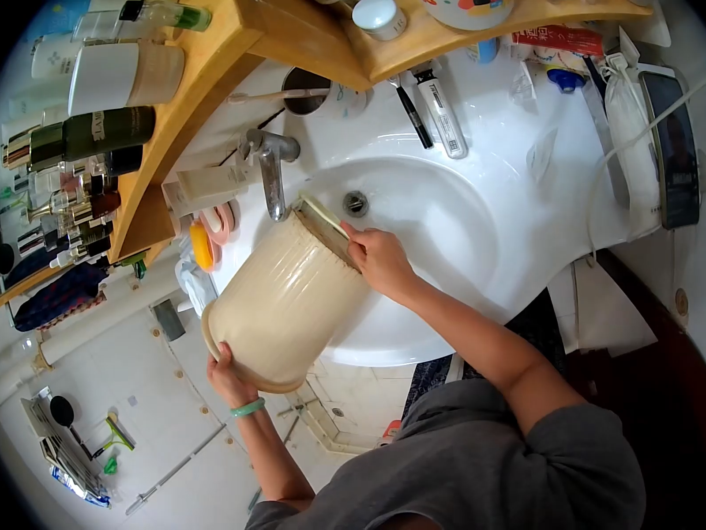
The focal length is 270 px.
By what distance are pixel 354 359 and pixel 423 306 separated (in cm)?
30.6

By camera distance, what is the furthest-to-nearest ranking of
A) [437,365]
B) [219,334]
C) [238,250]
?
[238,250] > [437,365] > [219,334]

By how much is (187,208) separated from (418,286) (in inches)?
16.01

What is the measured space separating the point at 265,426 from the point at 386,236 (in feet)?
1.184

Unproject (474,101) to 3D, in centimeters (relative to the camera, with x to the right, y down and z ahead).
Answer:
(16.4, -22.6, 29.4)

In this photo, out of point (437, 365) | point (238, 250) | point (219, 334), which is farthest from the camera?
point (238, 250)

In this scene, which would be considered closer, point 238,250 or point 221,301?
point 221,301

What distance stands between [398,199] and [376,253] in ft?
0.678

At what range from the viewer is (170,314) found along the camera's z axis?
1382 millimetres

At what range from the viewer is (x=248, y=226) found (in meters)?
0.600

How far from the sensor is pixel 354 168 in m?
0.550

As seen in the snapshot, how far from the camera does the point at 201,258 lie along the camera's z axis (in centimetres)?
64.2

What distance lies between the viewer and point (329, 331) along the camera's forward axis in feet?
1.533

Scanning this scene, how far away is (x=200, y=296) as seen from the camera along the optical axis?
0.708 meters

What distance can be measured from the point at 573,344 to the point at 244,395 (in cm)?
154.5

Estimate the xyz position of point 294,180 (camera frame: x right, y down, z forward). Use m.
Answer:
(-0.106, -0.151, 0.462)

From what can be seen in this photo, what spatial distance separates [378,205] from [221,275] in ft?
1.560

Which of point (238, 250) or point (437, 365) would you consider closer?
point (437, 365)

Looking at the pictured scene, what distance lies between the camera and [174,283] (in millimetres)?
1388

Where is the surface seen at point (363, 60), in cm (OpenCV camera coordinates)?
(0.6, -16.9, 17.6)

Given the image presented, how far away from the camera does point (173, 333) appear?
139.6 centimetres

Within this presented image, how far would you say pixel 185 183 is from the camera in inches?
14.03
